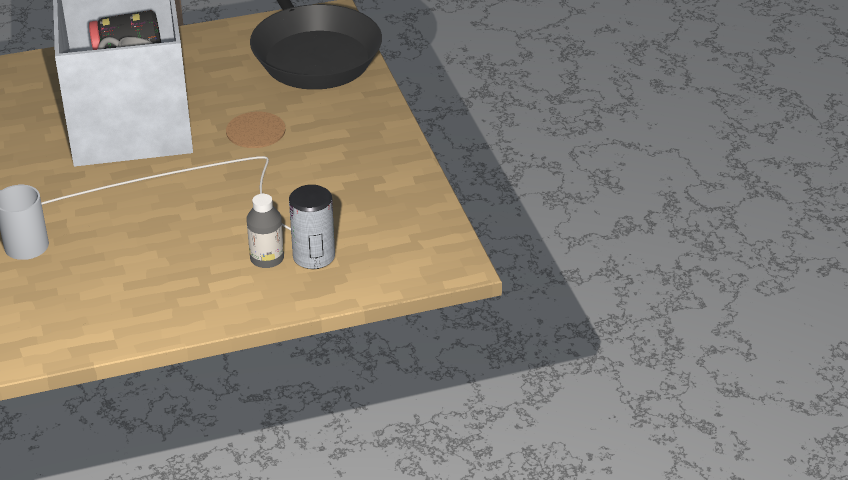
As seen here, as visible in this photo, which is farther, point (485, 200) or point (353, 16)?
point (485, 200)

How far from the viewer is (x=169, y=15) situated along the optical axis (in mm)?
2984

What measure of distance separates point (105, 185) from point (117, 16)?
0.322 m

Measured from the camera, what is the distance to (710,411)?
3.654 metres

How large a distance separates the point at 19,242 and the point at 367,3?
253.0cm

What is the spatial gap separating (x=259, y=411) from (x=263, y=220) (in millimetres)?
1198

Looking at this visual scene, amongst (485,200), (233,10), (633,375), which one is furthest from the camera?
(233,10)

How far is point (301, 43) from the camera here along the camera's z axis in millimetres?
3077

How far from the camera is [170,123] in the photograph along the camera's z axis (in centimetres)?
277.7

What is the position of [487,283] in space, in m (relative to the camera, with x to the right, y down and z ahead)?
(0.098, 0.067, 2.561)

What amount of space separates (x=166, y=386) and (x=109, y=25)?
3.626 ft

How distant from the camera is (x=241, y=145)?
283.5 cm

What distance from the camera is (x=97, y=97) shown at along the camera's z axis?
2.718m

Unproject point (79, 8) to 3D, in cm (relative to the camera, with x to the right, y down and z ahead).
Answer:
(-60.9, -40.9, 294.1)

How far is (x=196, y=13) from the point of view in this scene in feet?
16.172

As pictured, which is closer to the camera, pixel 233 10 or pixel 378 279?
pixel 378 279

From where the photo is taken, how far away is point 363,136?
2.858 m
